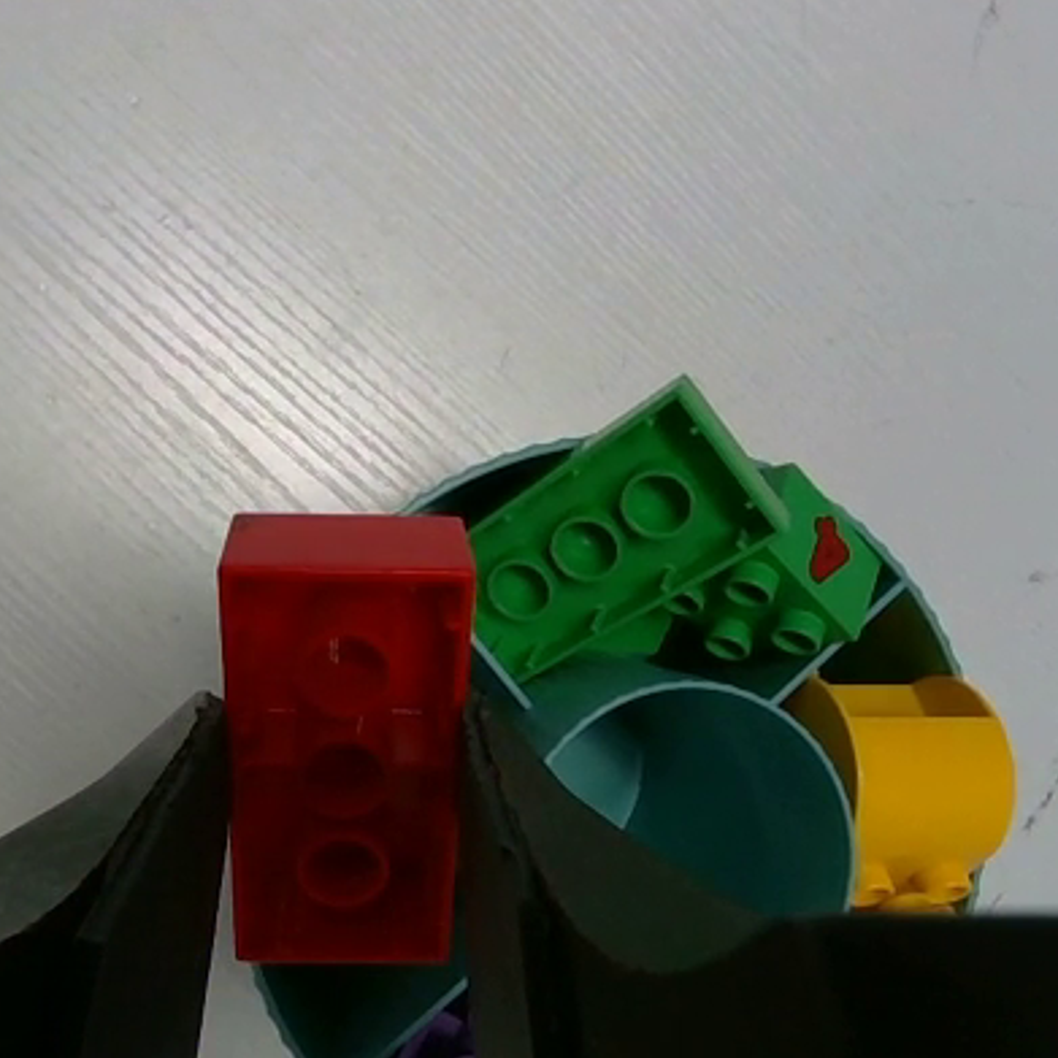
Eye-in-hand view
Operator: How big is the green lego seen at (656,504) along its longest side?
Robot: 59 millimetres
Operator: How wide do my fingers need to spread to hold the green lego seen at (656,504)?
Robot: 32 millimetres
